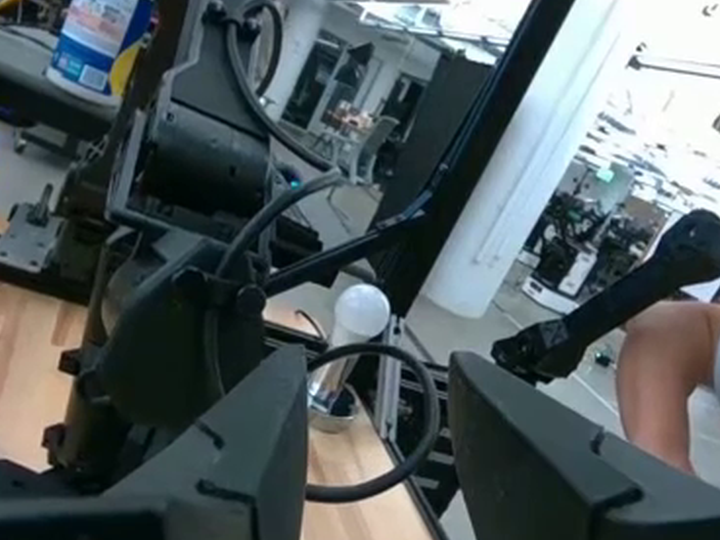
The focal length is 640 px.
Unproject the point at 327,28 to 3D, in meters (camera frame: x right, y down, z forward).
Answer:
(-0.271, -1.969, 5.137)

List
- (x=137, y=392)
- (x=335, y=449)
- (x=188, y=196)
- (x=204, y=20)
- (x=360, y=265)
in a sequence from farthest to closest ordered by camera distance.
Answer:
(x=360, y=265), (x=335, y=449), (x=204, y=20), (x=188, y=196), (x=137, y=392)

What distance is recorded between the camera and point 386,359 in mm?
761

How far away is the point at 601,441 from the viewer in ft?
0.245

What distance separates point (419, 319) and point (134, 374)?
381.7 centimetres

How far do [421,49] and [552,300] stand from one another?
232.2 centimetres

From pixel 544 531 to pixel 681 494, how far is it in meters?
0.016

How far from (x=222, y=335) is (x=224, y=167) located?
9.4 cm

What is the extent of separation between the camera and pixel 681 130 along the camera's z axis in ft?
16.190

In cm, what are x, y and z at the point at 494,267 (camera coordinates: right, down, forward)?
(93.2, -2.1, 451.3)

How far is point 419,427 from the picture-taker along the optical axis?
853mm

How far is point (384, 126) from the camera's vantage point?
5.103 metres

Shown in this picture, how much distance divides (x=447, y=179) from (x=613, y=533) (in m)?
0.695

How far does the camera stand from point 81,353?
0.312 m

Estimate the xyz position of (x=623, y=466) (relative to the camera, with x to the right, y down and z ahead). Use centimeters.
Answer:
(2.8, 2.1, 6.9)

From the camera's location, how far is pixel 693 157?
16.256 ft

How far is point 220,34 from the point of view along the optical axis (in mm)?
338

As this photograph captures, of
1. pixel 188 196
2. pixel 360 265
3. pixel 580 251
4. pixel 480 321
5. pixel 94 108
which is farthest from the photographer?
pixel 580 251

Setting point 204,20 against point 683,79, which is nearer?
point 204,20

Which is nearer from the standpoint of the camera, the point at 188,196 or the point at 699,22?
the point at 188,196

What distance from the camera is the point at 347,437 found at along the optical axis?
681 mm

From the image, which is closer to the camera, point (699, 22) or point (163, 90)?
point (163, 90)

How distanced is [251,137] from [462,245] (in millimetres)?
4211
